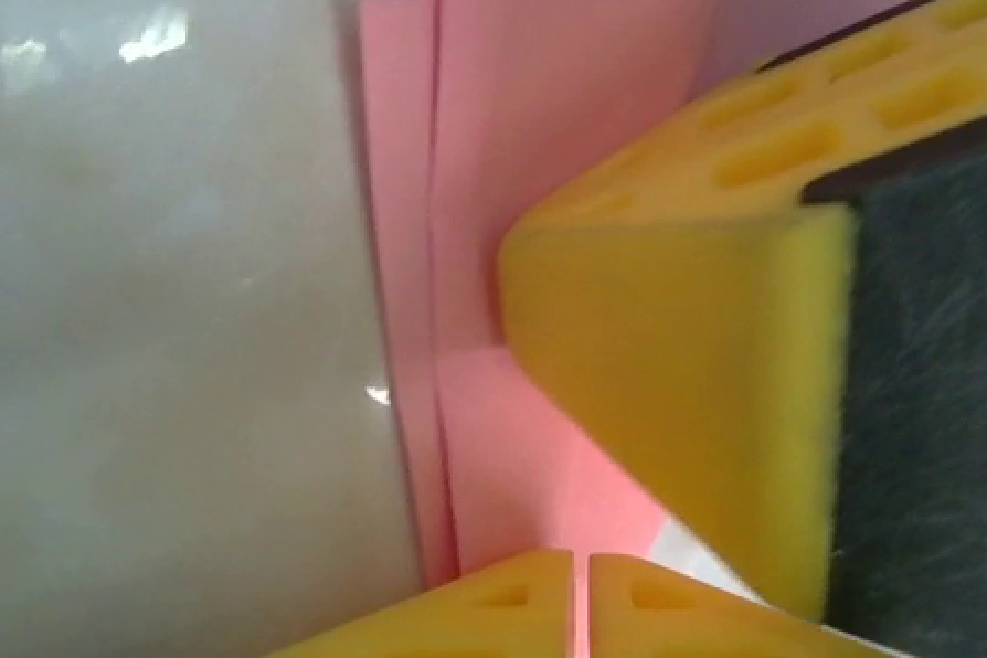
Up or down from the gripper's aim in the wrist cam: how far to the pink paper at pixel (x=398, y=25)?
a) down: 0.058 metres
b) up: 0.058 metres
b)
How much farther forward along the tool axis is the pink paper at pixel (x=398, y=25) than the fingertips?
0.010 metres
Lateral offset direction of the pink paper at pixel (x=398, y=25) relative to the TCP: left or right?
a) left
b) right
a)
